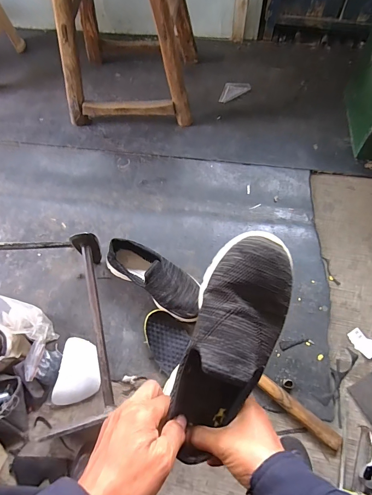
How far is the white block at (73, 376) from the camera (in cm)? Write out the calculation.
Opposite edges: (80, 338), (62, 406)
Real size parallel to the image plane ≈ 14.5 cm
Size in pixels = √((80 - 62)² + (406 - 338)²) = 70 px
Focal length ≈ 320 px
Depth = focal length · real size / size in pixels = 320 · 14.5 / 70 = 66.3 cm
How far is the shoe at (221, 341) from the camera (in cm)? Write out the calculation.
Opposite edges: (265, 231), (195, 426)
Real size parallel to the image plane ≈ 22.8 cm
Size in pixels = √((265 - 195)² + (426 - 231)²) = 207 px
Depth = focal length · real size / size in pixels = 320 · 22.8 / 207 = 35.2 cm
